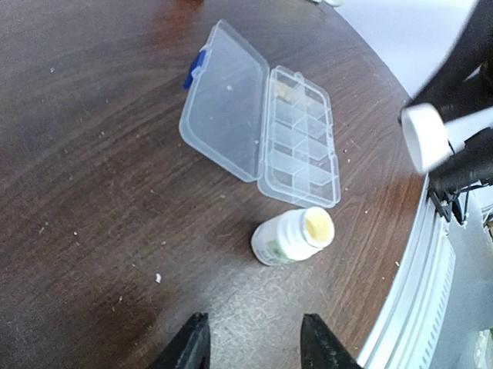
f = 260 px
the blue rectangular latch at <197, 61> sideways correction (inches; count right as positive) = -1.5
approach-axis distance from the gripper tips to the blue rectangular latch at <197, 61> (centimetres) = 11.1
